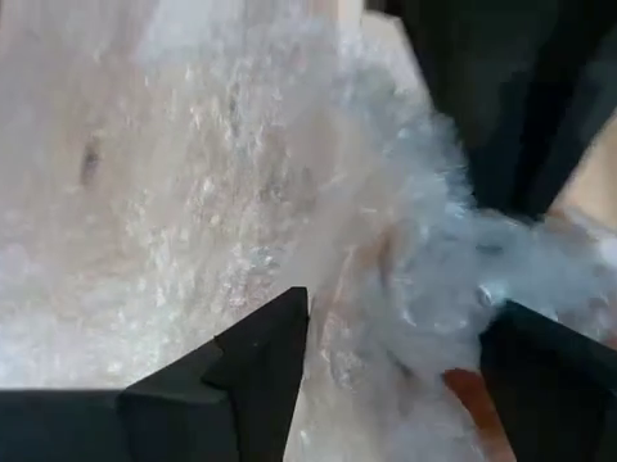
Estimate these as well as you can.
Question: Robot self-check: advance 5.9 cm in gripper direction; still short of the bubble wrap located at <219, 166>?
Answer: Yes.

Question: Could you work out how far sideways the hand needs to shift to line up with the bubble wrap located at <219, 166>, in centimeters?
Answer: 8.4 cm to the left.

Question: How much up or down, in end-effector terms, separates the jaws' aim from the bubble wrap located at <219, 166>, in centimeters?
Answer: 1.4 cm up.

